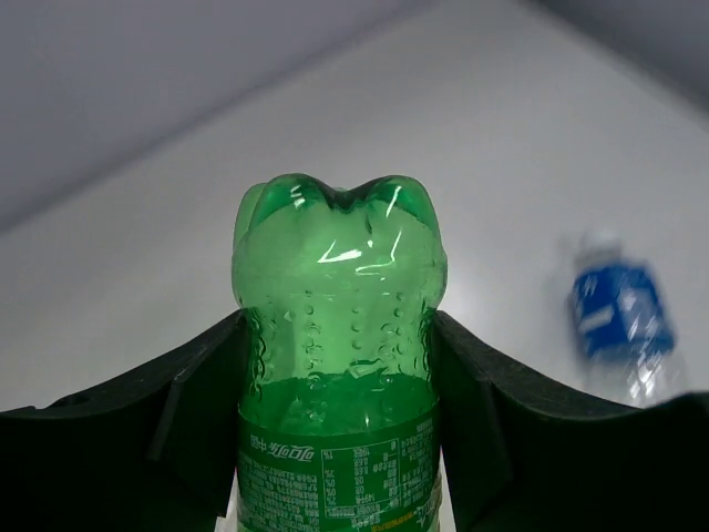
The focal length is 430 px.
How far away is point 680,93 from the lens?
0.524m

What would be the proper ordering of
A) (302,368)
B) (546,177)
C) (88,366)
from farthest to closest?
(546,177) → (88,366) → (302,368)

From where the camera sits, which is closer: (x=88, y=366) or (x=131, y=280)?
(x=88, y=366)

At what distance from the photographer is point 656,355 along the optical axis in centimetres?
32.2

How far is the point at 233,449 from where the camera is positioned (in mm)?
119

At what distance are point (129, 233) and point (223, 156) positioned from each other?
0.134 metres

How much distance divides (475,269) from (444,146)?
158mm

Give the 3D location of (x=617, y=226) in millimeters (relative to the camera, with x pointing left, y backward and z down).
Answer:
(-265, -438, -47)

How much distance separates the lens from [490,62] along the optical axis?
1.812 feet

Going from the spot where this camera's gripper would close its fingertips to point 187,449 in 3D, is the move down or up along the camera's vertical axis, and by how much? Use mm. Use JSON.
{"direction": "down", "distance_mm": 21}

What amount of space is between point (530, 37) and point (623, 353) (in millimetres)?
448

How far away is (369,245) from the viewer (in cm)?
10.7

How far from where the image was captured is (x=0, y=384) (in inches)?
15.28

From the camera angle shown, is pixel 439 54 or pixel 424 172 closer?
pixel 424 172

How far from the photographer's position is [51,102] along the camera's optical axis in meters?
0.402

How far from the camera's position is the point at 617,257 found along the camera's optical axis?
1.228 ft

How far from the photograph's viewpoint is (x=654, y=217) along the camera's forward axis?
441 mm

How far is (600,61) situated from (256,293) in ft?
2.024

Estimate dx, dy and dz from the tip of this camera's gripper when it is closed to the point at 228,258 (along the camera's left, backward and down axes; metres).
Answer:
(0.124, -0.288, -0.030)

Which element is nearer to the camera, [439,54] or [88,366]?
[88,366]

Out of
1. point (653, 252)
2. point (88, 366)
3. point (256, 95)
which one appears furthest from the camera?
point (256, 95)

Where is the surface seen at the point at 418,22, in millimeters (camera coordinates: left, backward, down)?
(-84, -593, -344)

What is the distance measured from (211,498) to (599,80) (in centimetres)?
61.8

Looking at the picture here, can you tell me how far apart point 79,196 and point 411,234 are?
0.503 meters

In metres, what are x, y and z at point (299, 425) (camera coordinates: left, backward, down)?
(0.013, -0.096, 0.034)

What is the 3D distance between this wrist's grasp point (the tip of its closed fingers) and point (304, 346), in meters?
0.046

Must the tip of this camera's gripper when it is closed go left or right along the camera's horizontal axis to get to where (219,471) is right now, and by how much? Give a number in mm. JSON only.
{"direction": "left", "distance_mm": 29}
